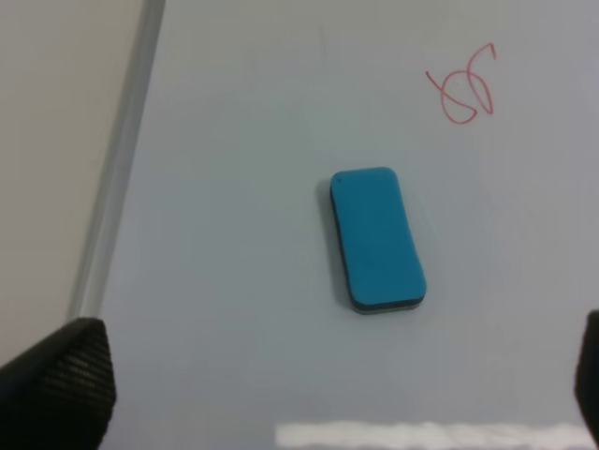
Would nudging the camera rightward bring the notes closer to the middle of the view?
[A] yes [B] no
A

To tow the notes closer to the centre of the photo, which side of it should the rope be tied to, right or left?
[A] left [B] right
A

